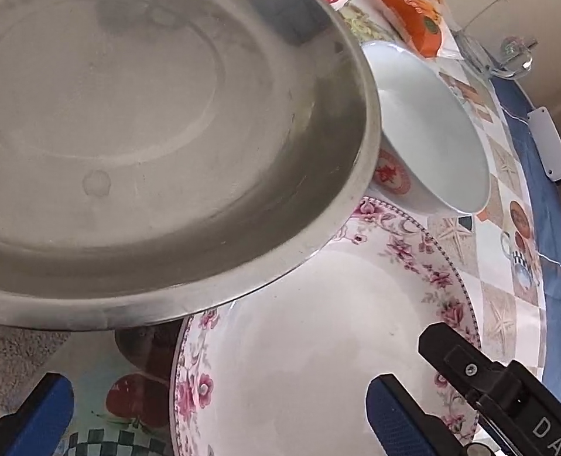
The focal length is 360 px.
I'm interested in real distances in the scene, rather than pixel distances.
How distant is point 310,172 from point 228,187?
3.2 cm

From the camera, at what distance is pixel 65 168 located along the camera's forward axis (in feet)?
0.364

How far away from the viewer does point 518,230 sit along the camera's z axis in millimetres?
325

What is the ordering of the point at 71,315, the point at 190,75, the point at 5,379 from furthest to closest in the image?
the point at 190,75 > the point at 5,379 > the point at 71,315

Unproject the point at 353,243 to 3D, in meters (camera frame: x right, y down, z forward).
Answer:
(0.038, 0.007, 0.183)

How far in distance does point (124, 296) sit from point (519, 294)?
0.344 meters

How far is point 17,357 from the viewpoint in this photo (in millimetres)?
103

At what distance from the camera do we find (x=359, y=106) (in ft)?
0.482

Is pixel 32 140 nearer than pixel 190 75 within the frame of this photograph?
Yes

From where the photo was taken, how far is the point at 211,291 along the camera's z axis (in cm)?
8.6

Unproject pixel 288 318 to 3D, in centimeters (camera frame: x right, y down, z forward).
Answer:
(0.4, 4.0, 15.8)

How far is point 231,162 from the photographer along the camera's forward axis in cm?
14.3

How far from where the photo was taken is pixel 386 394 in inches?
3.72

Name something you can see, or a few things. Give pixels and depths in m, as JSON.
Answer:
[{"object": "large steel plate", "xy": [101, 107], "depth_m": 0.125}]

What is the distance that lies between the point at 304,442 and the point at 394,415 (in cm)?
7.3

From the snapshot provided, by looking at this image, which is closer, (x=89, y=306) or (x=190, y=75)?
(x=89, y=306)

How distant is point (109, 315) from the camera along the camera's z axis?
0.072 metres

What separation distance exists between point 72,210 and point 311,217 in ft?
0.260
